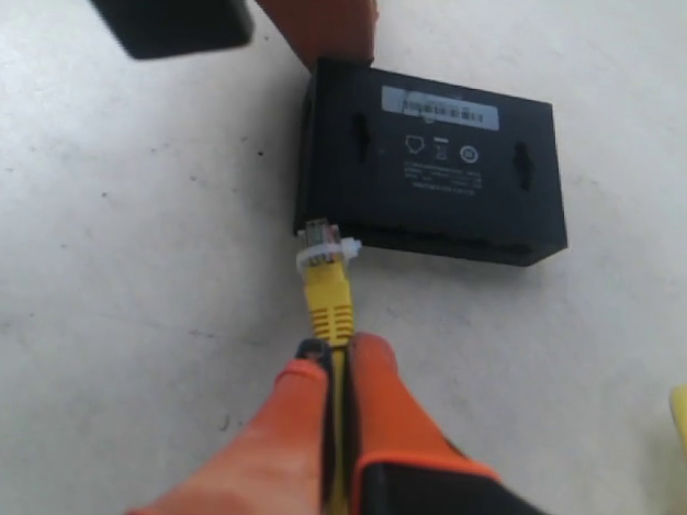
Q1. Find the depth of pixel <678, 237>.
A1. Depth: 209 millimetres.

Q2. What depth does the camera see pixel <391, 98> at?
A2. Roughly 166 millimetres from the viewpoint.

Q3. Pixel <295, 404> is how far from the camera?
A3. About 87 millimetres from the camera.

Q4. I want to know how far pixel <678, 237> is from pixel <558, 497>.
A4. That's roughly 111 millimetres.

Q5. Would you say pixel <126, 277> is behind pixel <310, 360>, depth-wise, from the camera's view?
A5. Yes

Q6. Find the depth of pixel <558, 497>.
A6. Pixel <558, 497> sits about 163 millimetres away.

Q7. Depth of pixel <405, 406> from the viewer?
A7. Its depth is about 88 millimetres.

